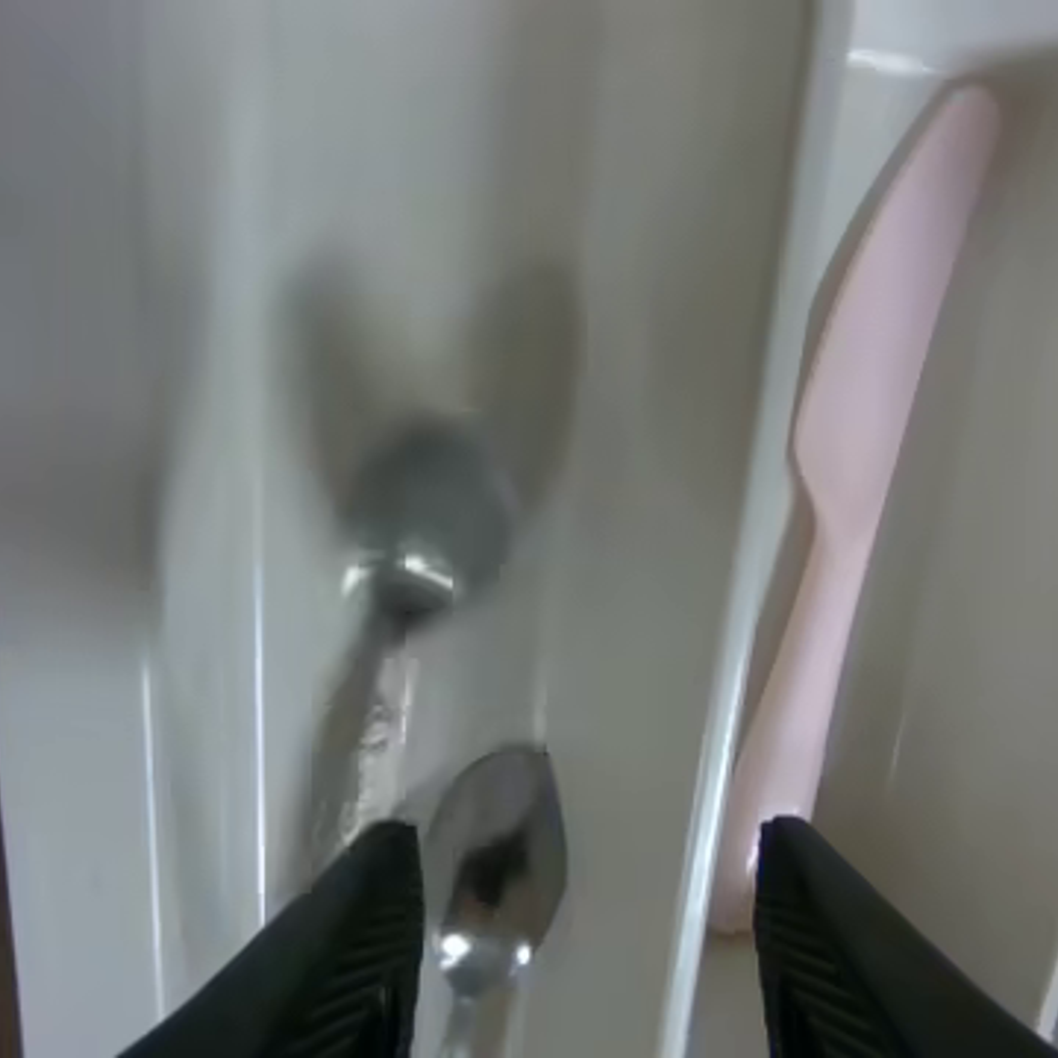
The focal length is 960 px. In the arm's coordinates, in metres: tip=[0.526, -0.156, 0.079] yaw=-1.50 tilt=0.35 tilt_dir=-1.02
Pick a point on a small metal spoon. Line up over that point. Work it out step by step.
Small metal spoon: at (401, 559)
Spot straight below the gripper: (451, 592)
Gap right in the image ≈ -0.009 m
Gap up in the image ≈ 0.007 m
Image right, in the arm's axes = (cos(yaw), sin(yaw)) = (cos(-1.50), sin(-1.50)) = (0.071, -0.997)
Image up, in the arm's axes = (-sin(yaw), cos(yaw)) = (0.997, 0.071)
Move = gap right × image right + gap up × image up = -0.009 × (0.071, -0.997) + 0.007 × (0.997, 0.071) = (0.006, 0.009) m
New position = tip + move = (0.526, -0.156) + (0.006, 0.009) = (0.532, -0.147) m
Distance to move = √(0.006² + 0.009²) = 0.011 m
Already lined up (within 0.02 m)? 0.011 < 0.02, so yes
